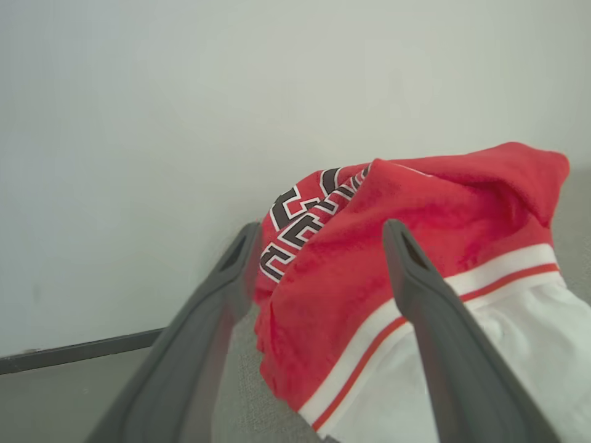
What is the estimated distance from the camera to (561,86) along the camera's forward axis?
41.7 centimetres

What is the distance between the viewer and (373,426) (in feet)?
0.440

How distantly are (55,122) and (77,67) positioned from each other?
0.066 metres

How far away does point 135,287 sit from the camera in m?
0.498

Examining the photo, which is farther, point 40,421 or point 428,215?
point 40,421

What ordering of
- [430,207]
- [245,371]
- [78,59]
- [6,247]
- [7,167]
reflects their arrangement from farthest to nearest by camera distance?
[6,247]
[7,167]
[78,59]
[245,371]
[430,207]

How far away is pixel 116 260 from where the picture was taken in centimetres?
45.2

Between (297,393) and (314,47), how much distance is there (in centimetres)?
32.0

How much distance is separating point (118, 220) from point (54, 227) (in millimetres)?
77

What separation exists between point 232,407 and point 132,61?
323mm

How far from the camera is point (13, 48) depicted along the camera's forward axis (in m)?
0.265

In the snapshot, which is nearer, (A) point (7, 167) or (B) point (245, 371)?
(B) point (245, 371)

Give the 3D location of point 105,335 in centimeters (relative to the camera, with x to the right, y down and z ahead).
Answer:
(-34.8, 20.9, 56.1)

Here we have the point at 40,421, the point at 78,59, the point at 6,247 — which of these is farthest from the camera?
the point at 40,421

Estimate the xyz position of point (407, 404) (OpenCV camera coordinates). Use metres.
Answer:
(0.049, 0.080, 0.129)

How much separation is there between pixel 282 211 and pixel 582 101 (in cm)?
54.0

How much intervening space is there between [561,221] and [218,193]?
428mm

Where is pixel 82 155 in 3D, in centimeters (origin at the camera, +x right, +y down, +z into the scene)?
(-23.8, -7.3, 34.2)

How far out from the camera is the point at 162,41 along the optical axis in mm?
288

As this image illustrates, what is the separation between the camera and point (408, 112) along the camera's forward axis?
395 mm

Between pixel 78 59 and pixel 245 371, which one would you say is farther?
pixel 78 59

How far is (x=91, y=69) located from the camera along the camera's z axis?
0.290 meters

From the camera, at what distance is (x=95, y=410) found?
48.0 centimetres
